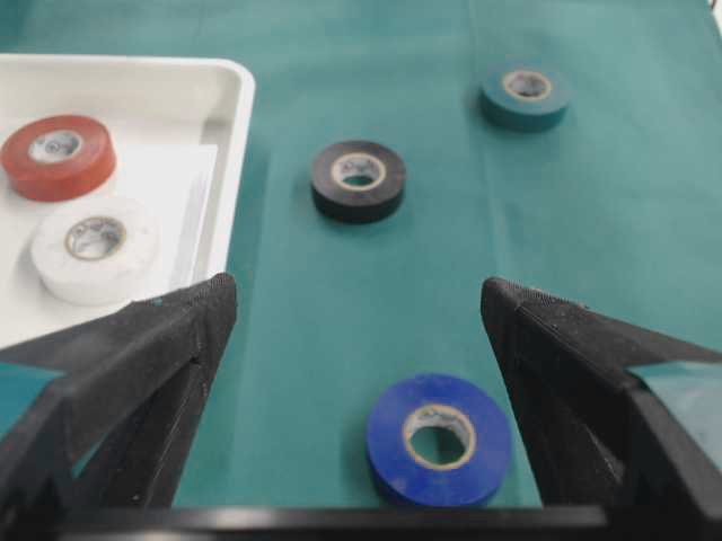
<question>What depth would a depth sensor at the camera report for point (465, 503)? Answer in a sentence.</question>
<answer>I'd estimate 34.6 centimeters.</answer>
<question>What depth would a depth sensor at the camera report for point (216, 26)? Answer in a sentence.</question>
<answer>I'd estimate 64.2 centimeters.</answer>
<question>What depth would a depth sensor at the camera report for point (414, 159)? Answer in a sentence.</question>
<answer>I'd estimate 53.5 centimeters.</answer>
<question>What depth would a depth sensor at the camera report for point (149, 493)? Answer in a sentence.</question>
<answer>I'd estimate 12.3 centimeters.</answer>
